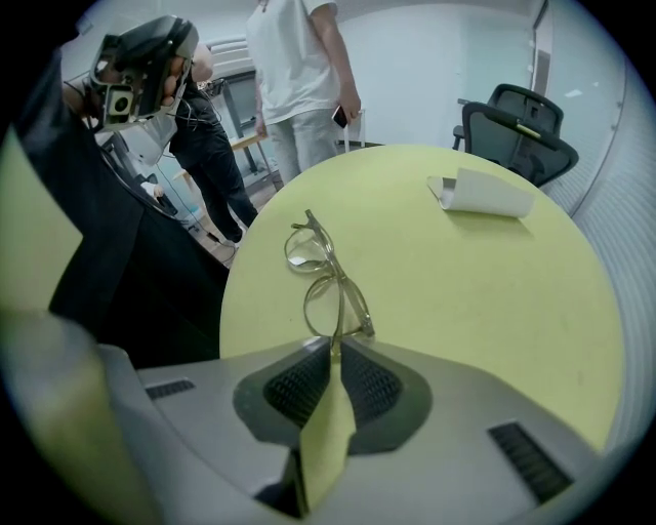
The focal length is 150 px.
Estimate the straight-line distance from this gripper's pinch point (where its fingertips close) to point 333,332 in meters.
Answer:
0.020

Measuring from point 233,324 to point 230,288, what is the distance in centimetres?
4.6

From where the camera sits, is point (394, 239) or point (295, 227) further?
point (295, 227)

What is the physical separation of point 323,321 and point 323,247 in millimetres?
82

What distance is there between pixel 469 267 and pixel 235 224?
1471mm

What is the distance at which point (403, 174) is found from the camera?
265mm

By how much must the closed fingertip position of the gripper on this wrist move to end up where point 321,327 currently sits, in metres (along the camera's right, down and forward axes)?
(-0.003, 0.003, 0.015)

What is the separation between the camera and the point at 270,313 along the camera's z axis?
135 millimetres

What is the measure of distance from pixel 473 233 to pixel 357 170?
24.4 centimetres

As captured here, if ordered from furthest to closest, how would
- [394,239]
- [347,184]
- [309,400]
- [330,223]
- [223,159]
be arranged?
[223,159]
[347,184]
[330,223]
[394,239]
[309,400]

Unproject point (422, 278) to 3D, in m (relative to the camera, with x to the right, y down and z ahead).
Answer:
(0.084, 0.017, 0.133)

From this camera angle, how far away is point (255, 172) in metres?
2.243

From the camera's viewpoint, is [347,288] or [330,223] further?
[330,223]

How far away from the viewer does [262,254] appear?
18.2 centimetres

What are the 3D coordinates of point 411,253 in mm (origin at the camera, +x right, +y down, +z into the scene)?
(82, -7, 152)

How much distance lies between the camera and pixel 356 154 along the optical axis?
368mm

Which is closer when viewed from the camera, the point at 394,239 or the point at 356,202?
the point at 394,239

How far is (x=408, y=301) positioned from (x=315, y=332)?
0.083 metres

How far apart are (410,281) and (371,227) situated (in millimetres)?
83

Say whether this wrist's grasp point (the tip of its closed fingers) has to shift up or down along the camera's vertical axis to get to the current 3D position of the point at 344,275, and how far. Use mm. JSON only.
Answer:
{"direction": "up", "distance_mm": 38}

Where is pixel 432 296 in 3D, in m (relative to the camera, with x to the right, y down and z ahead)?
(0.088, 0.032, 0.121)

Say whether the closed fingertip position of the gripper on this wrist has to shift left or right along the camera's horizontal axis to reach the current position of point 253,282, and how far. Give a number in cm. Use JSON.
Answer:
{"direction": "left", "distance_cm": 8.1}

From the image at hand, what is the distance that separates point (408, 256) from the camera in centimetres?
15.0

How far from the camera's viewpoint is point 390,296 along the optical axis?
129mm

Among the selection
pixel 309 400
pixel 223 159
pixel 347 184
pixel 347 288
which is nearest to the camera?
pixel 309 400

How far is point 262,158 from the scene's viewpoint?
2211 millimetres

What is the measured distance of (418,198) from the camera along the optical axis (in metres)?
0.210
